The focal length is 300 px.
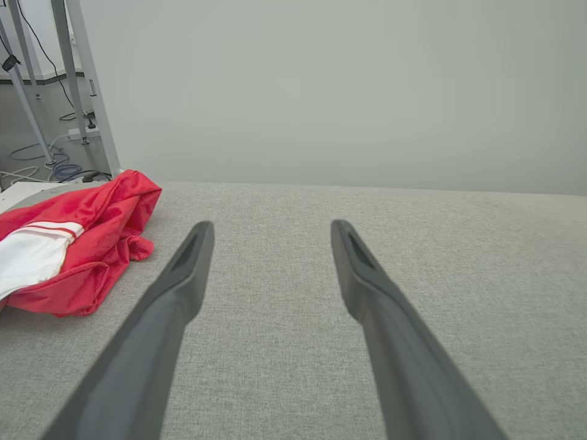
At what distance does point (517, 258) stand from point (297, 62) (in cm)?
47.2

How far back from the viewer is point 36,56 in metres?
2.329

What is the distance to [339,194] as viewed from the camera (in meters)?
0.457

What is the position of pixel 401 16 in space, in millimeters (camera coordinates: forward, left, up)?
(526, -189, 357)

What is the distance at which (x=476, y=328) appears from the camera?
27.2cm

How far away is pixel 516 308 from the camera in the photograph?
0.968 feet

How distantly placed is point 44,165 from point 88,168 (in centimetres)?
19.4

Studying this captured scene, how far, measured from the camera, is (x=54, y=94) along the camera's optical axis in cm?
218.3

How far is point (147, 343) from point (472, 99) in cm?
72.3

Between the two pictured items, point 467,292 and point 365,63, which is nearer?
point 467,292

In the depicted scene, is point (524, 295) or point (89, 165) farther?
point (89, 165)

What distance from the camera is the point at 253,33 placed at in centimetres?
53.4

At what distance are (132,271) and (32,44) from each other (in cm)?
330.2

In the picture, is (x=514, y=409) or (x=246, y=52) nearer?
(x=514, y=409)

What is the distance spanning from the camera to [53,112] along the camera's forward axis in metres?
1.799

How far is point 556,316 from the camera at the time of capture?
29.2 cm

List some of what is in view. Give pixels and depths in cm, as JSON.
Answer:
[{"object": "garment", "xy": [71, 245], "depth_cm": 23.4}]

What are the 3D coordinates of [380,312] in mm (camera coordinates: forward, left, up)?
(75, -21, -22)
